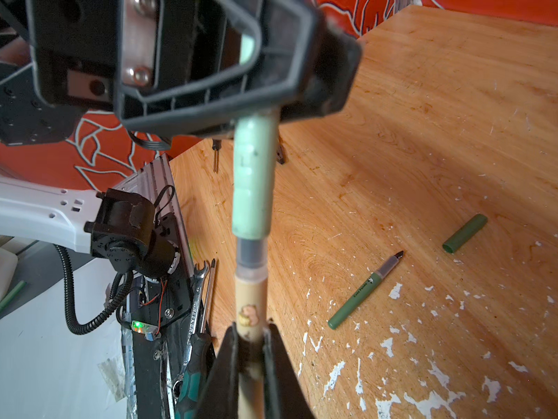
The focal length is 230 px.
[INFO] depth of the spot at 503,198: 0.318 m.
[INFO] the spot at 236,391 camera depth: 0.069 m.
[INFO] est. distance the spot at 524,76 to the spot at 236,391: 0.567 m.
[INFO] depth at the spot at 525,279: 0.271 m.
